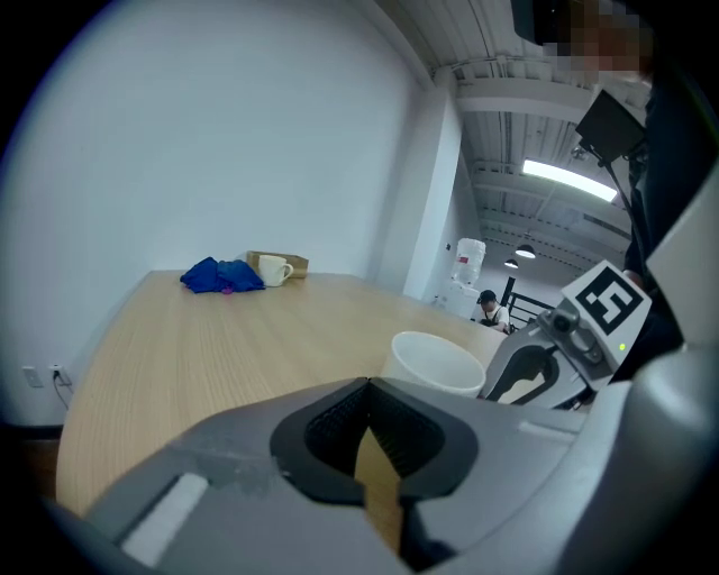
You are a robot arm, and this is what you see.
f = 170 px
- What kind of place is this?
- It is an indoor room with white walls and a high white ceiling.
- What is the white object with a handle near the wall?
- A mug
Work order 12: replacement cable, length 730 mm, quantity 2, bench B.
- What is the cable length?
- The replacement cable is 730 mm long.
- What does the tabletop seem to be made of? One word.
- Wood
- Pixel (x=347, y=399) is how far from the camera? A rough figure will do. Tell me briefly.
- Looking through the camera, pixel (x=347, y=399) is about 3 in away.
